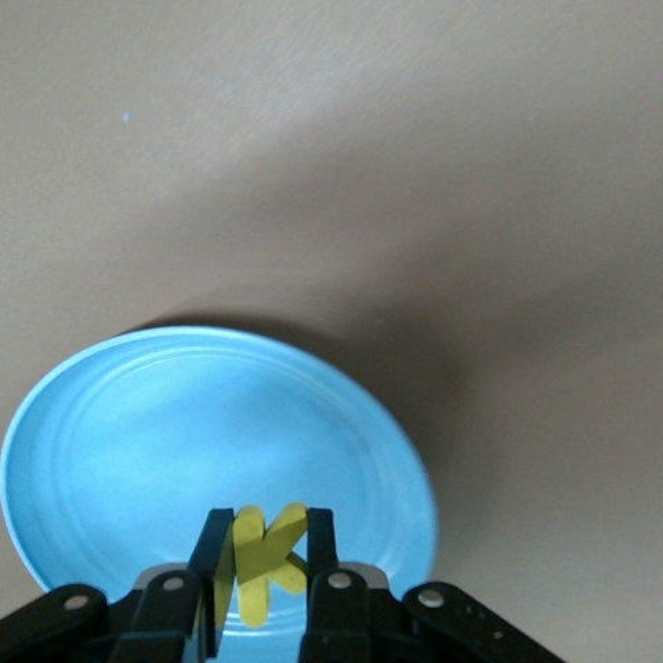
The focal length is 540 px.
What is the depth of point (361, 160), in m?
0.202
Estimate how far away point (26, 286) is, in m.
0.232
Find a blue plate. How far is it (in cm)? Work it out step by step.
Position in the image: (165, 424)
Edges: (0, 466), (417, 458)
Size in pixels = √((417 - 0)² + (466 - 458)²) = 417 px
True size ≈ 18.3 cm
Depth = focal length × true size / size in pixels = 540 × 18.3 / 417 = 23.7 cm
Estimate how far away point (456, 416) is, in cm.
23.7
